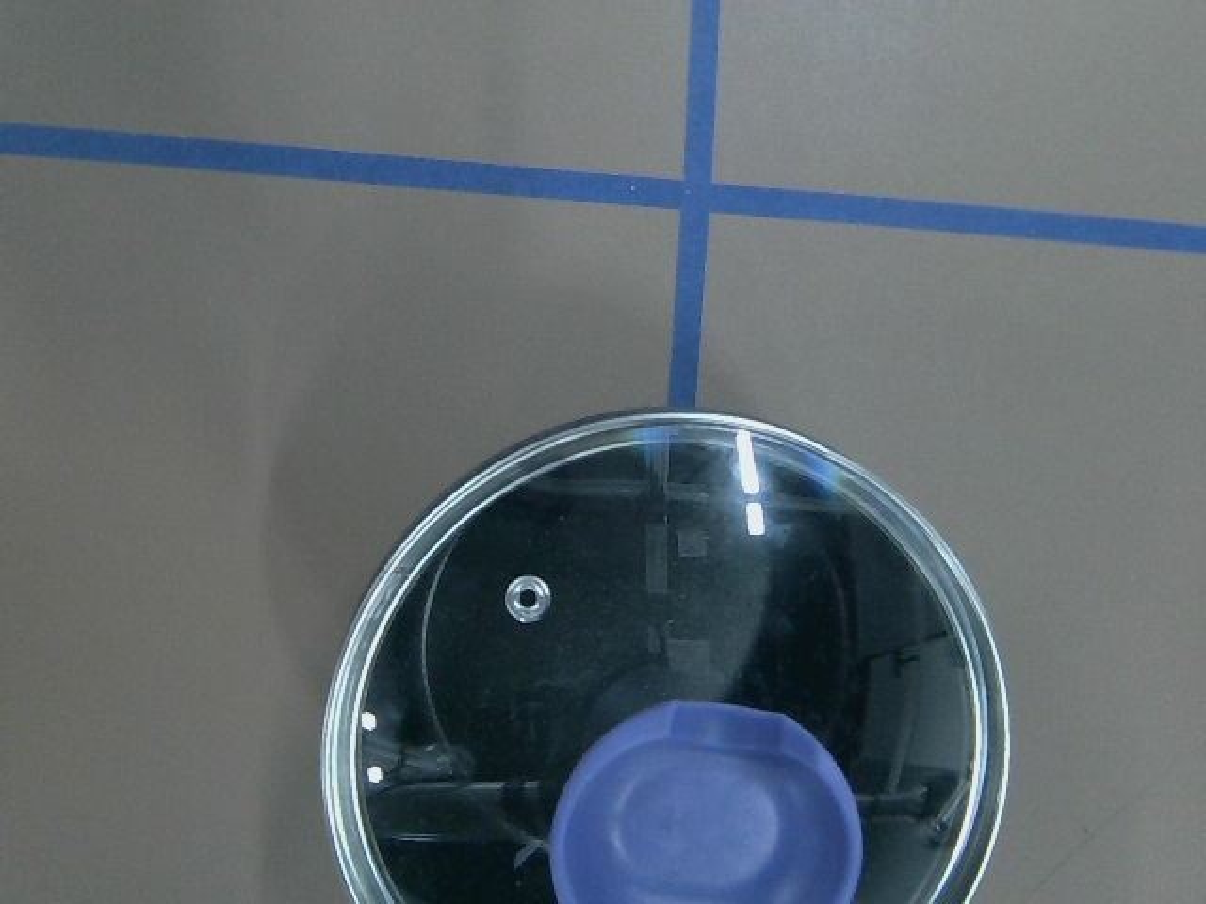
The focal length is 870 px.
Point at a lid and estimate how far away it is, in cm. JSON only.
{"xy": [517, 613], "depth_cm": 22.6}
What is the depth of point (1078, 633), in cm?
32.3
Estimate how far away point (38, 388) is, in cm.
28.9
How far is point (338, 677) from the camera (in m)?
0.213
